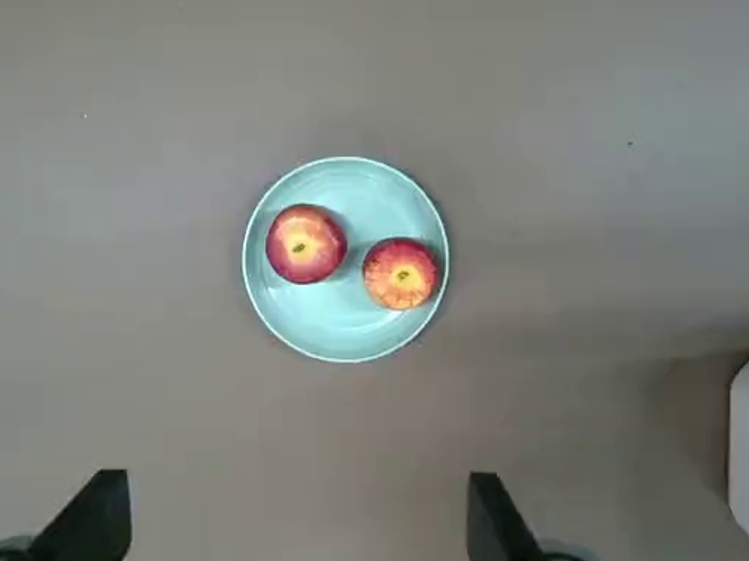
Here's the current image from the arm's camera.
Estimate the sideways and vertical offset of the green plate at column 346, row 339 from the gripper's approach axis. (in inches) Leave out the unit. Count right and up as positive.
+0.6, -2.0

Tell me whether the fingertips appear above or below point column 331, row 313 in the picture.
below

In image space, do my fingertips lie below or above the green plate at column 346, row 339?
below

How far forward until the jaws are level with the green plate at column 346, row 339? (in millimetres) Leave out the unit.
424

